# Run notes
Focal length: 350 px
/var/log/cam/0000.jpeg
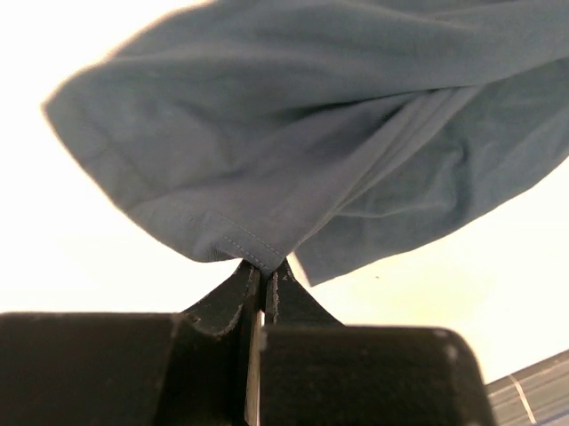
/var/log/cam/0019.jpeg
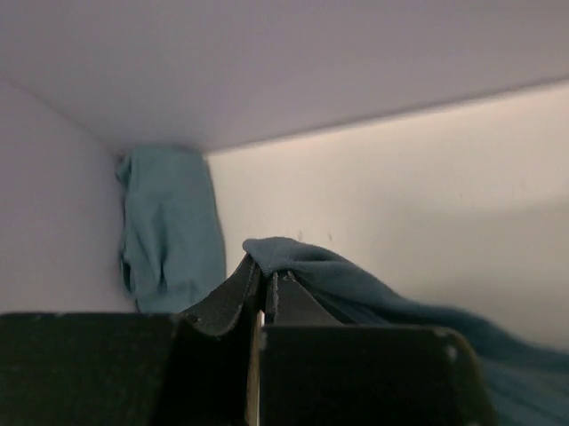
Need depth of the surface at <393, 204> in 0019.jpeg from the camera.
About 519 millimeters.
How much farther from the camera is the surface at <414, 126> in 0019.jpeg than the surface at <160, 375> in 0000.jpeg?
510 millimeters.
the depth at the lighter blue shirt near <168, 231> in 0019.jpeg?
About 527 millimeters.
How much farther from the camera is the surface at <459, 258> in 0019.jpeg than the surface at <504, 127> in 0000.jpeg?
258 millimeters.
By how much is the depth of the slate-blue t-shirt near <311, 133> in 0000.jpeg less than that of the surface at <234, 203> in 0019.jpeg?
369 millimeters.
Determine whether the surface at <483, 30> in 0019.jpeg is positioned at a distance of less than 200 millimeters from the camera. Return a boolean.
False
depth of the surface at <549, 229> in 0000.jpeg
About 280 millimeters.
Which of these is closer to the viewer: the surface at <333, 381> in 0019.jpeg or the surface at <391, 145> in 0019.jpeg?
The surface at <333, 381> in 0019.jpeg.
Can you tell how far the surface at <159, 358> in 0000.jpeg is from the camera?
About 32 millimeters.
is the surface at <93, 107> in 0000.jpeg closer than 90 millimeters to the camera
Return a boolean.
False
